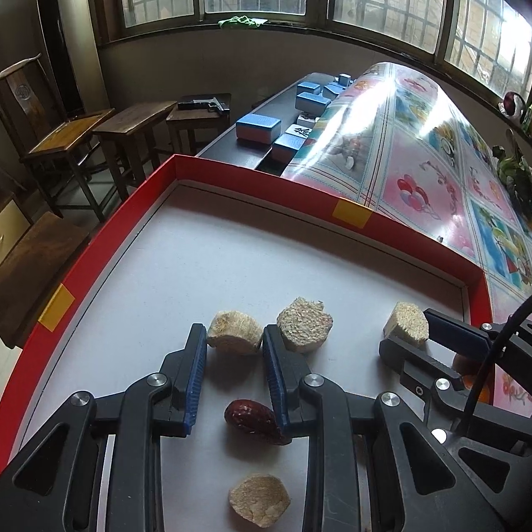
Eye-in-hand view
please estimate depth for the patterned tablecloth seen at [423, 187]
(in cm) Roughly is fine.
Somewhere near 21 centimetres.
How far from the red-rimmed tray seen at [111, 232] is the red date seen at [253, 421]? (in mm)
Roughly 128 millimetres.
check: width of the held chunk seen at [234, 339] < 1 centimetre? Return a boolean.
false
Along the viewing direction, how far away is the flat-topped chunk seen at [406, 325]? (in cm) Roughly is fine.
12 centimetres.
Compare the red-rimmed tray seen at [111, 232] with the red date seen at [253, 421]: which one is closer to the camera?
Closer: the red date
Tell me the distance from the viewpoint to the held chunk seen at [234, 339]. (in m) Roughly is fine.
Somewhere near 0.11 metres.
